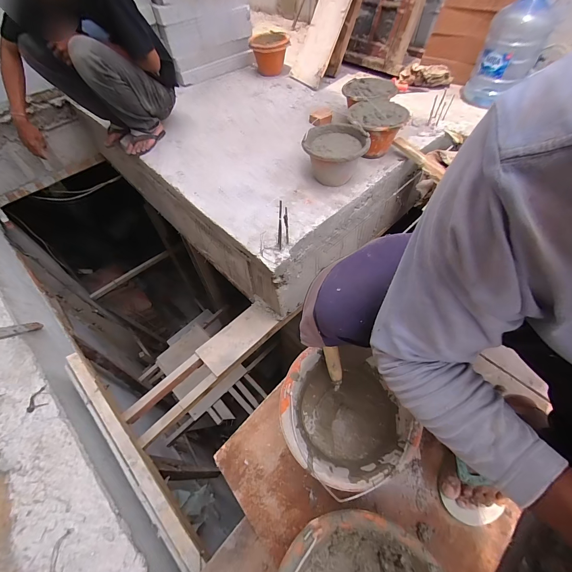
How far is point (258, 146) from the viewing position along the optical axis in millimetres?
1302

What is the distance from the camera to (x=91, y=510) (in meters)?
0.66

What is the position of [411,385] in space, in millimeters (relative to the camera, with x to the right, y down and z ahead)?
(133, 105, 295)

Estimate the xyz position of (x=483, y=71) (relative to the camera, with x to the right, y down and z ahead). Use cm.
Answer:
(99.3, -107.8, 139.5)

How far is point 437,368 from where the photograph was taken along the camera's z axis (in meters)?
0.29

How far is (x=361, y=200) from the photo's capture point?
118.7 centimetres

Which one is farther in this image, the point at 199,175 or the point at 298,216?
the point at 199,175

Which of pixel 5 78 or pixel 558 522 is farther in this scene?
pixel 5 78

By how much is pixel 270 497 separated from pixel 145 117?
1.55m

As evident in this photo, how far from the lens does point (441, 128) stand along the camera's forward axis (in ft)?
4.56

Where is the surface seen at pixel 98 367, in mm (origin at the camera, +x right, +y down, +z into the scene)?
(-1298, 562, 1923)

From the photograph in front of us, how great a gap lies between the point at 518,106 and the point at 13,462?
1.15 meters

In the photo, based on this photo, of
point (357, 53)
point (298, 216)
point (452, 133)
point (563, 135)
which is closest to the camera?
point (563, 135)

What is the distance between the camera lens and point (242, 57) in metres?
1.82

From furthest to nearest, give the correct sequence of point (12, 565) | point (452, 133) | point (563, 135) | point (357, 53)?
point (357, 53) → point (452, 133) → point (12, 565) → point (563, 135)

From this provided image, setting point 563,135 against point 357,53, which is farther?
point 357,53

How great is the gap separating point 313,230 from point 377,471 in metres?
0.77

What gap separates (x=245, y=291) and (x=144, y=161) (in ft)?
2.66

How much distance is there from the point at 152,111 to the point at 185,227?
0.54m

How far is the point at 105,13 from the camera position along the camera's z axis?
3.537ft

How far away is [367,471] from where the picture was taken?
472mm

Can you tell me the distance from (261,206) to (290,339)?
150.2cm

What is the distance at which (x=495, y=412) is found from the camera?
0.25 meters
